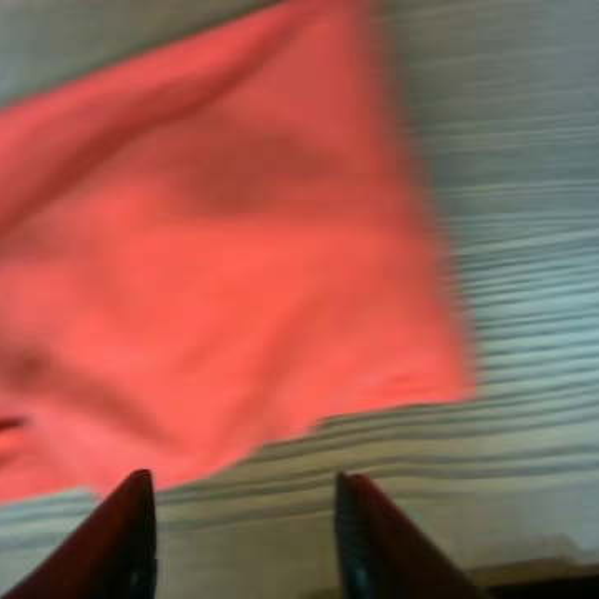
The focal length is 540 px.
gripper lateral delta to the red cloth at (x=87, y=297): left by 7 cm
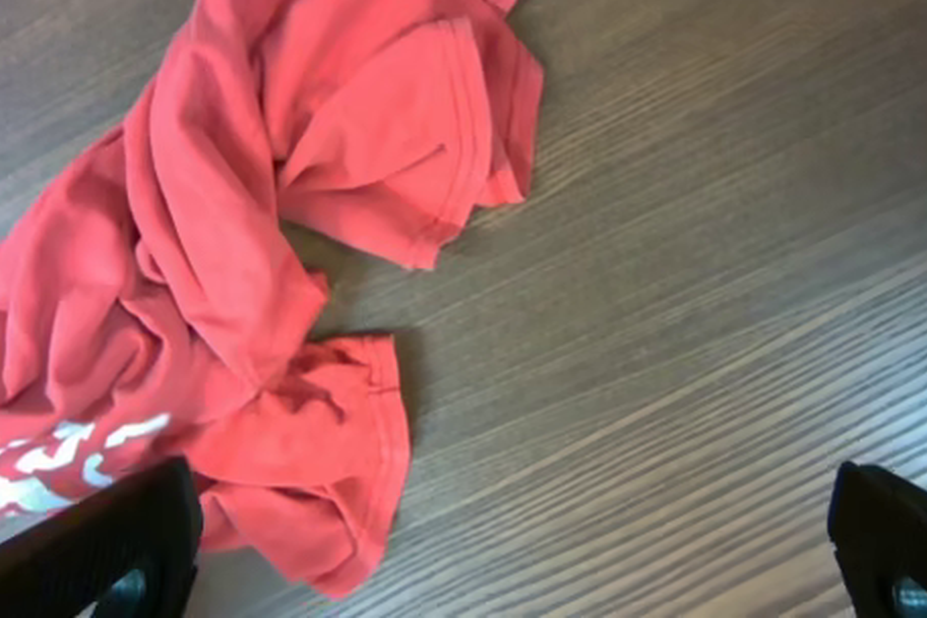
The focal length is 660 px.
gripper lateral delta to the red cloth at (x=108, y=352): left by 20 cm
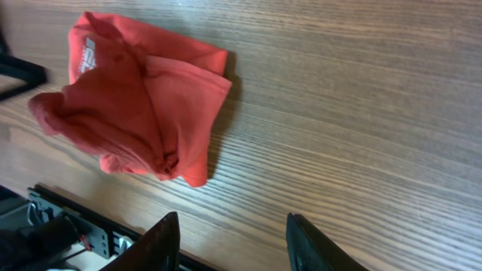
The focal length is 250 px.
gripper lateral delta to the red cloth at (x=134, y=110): left by 12 cm
